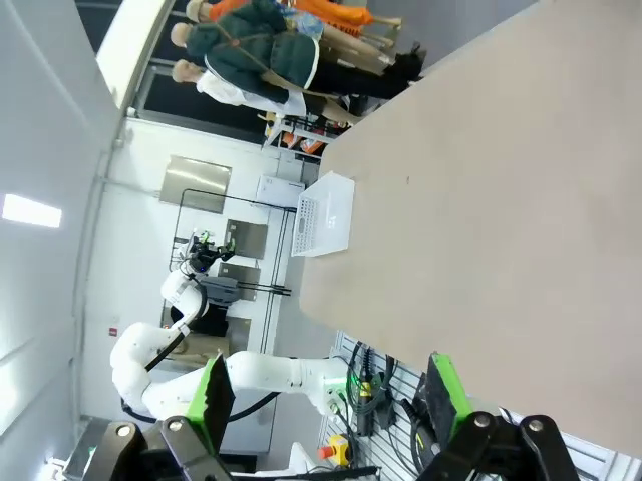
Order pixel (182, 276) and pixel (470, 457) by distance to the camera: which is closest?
pixel (470, 457)
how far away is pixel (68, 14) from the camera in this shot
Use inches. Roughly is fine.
62 inches
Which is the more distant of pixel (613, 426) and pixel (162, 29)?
pixel (162, 29)
